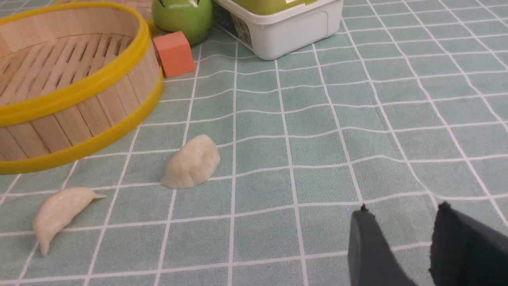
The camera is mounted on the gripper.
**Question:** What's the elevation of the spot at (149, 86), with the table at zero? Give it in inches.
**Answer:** around 0.9 in

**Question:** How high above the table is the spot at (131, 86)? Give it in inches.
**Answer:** around 1.5 in

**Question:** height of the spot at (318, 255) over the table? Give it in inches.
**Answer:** around 0.0 in

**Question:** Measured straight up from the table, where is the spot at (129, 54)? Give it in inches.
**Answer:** around 2.6 in

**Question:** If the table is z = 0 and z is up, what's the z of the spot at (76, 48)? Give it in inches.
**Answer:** around 1.3 in

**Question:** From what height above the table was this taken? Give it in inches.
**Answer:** around 8.6 in

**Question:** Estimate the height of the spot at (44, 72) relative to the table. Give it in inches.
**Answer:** around 1.2 in

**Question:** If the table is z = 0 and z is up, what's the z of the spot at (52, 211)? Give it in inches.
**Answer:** around 0.8 in

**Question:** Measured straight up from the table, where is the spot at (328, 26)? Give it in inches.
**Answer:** around 0.7 in

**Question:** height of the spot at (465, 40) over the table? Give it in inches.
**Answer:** around 0.0 in

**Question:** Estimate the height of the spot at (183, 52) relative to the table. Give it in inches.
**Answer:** around 1.1 in

